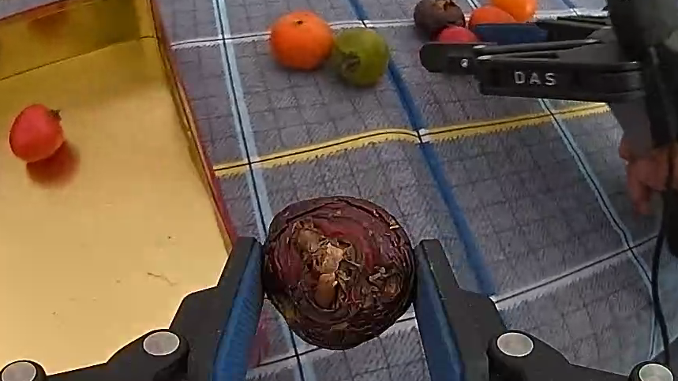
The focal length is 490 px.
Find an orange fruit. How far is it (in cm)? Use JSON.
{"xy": [300, 37], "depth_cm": 29.2}
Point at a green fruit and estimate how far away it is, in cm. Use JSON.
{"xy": [361, 55], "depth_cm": 28.5}
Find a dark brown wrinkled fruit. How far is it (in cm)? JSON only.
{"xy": [339, 268], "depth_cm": 10.4}
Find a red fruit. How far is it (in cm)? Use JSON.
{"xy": [37, 136], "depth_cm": 22.9}
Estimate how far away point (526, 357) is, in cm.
7.1
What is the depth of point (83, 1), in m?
0.27
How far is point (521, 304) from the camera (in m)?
0.22
